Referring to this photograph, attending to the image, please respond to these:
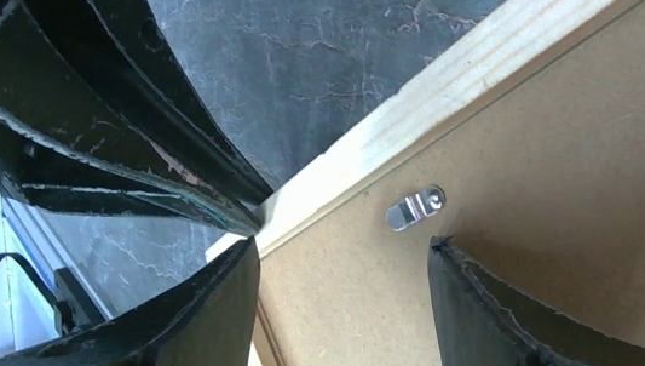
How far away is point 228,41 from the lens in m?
0.235

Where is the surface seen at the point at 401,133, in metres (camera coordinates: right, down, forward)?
(0.022, -0.013, 0.143)

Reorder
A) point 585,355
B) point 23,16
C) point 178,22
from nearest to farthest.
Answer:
point 585,355, point 23,16, point 178,22

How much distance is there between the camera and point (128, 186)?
0.583ft

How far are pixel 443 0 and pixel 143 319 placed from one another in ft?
0.384

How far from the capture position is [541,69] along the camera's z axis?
122 millimetres

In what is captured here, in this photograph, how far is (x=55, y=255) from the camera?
1.642ft

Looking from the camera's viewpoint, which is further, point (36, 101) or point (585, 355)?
point (36, 101)

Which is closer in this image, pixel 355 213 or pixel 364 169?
pixel 364 169

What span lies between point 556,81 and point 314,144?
0.330ft

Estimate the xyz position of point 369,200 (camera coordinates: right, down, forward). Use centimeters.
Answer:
(1.6, 0.6, 17.1)

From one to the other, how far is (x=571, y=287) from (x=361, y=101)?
0.091 metres

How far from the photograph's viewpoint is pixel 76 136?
13.5 centimetres

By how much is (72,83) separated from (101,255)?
308 mm

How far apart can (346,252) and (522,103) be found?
8.1 centimetres

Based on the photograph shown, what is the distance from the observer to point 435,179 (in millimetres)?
150

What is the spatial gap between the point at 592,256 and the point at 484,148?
0.124 feet

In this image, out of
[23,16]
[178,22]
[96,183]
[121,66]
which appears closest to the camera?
[23,16]

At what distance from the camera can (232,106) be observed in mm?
240

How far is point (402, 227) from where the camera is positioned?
160 mm

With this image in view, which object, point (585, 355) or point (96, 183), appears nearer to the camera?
point (585, 355)

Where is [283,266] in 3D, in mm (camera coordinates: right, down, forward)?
(-15, 33, 212)

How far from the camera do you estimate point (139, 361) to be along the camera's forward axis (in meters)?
0.067
